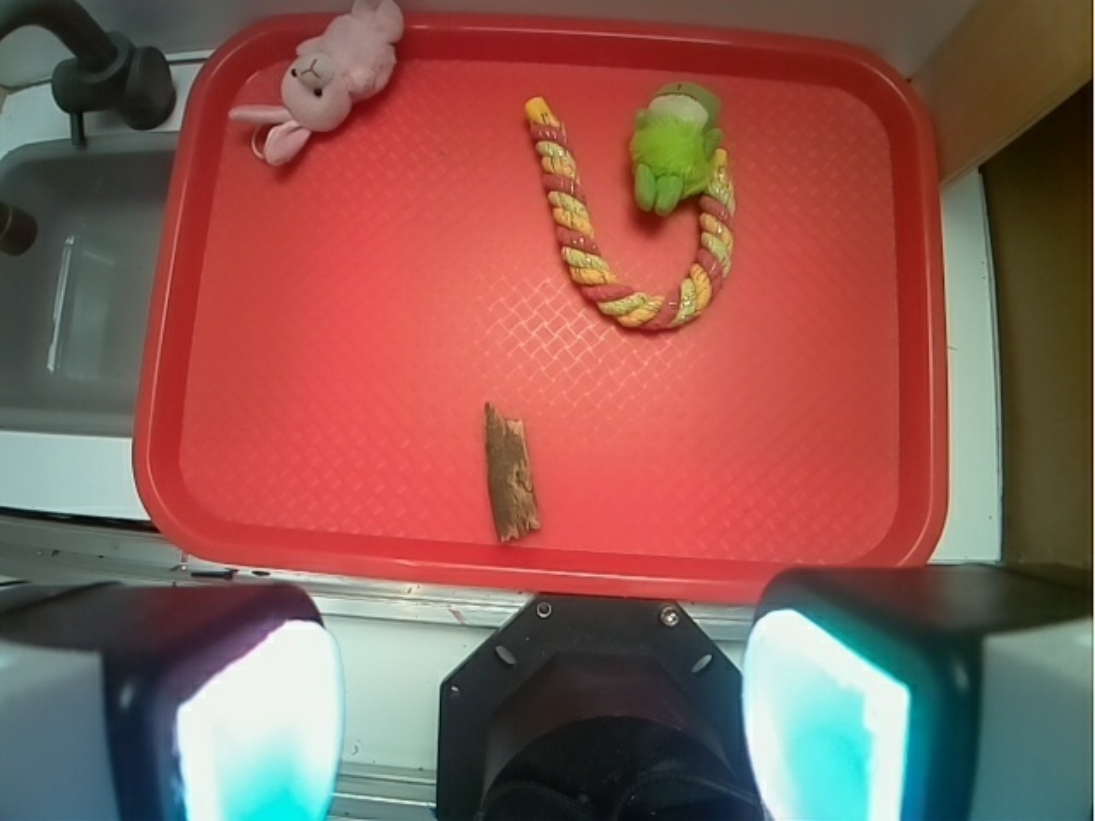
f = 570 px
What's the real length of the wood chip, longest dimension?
61 millimeters
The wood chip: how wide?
20 millimeters
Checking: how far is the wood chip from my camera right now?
271 millimeters
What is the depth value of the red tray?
291 millimeters
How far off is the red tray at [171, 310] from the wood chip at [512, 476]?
201 millimeters
